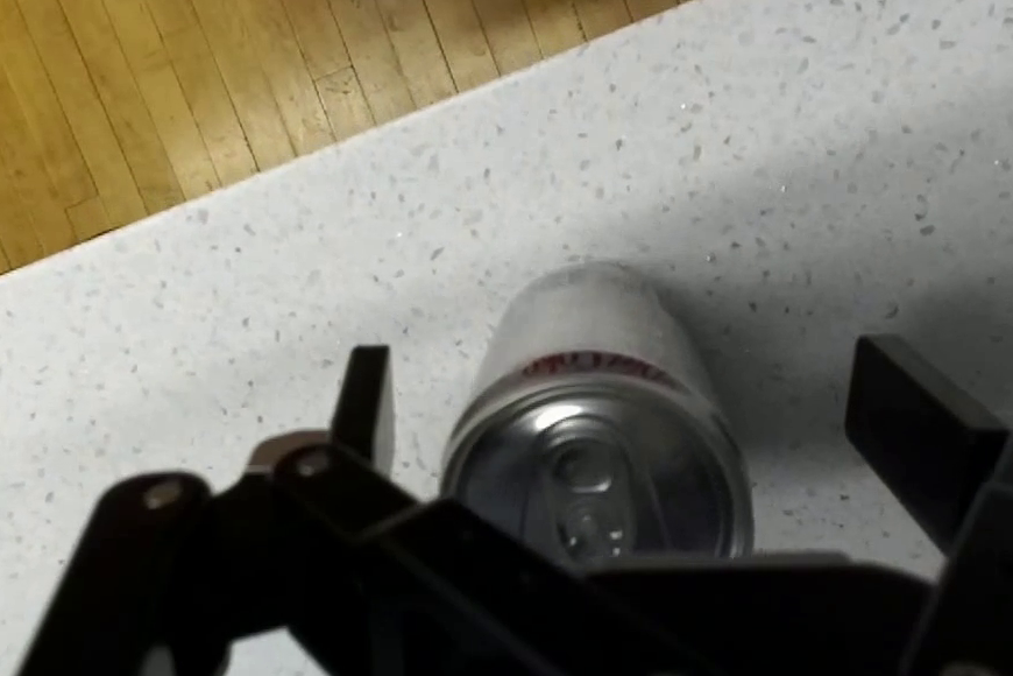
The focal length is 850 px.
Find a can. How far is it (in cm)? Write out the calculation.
Location: (590, 457)
Edges: (456, 423), (717, 406)
Size in the image = sqrt((717 - 456)^2 + (423 - 406)^2) = 262 px
True size ≈ 4.6 cm
Distance from the camera = focal length * true size / size in the image = 850 * 4.6 / 262 = 14.9 cm
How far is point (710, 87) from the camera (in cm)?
22.8
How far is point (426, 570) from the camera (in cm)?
8.8
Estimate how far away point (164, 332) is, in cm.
26.1
